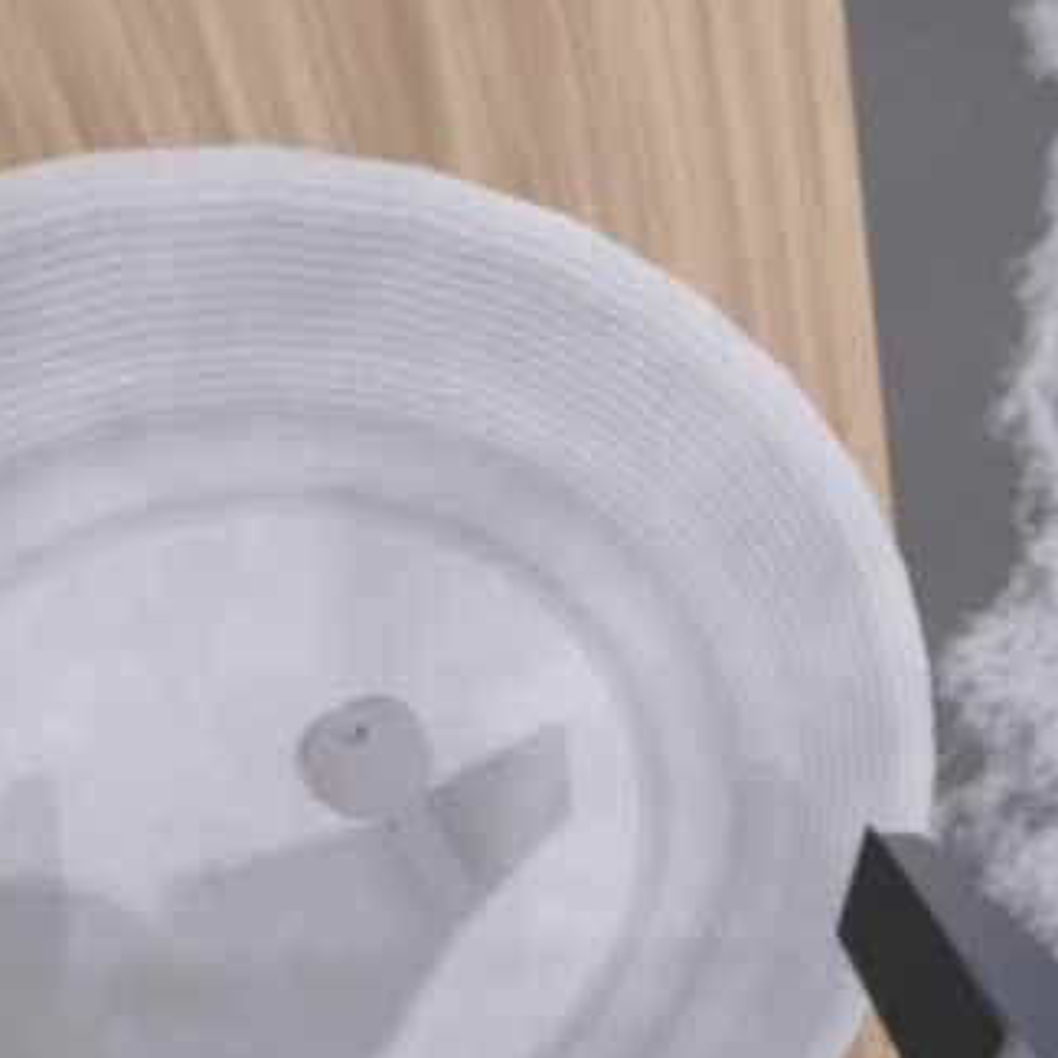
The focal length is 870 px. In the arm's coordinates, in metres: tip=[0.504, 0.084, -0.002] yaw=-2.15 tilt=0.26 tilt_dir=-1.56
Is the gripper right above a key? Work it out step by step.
Key: pixel (386, 785)
Where the gripper would land: (366, 741)
Gap right in the picture ≈ 0.003 m
Gap up in the picture ≈ -0.009 m
Picture right, in the arm's axes = (cos(yaw), sin(yaw)) = (cos(-2.15), sin(-2.15)) = (-0.547, -0.837)
Picture up, in the arm's axes = (-sin(yaw), cos(yaw)) = (0.837, -0.547)
Move = gap right × picture right + gap up × picture up = 0.003 × (-0.547, -0.837) + (-0.009) × (0.837, -0.547) = (-0.009, 0.002) m
Goal = tip + move = (0.504, 0.084) + (-0.009, 0.002) = (0.495, 0.086) m
Distance to move = √((-0.009)² + 0.002²) = 0.009 m
Lined up (within 0.02 m)? 0.009 < 0.02, so yes
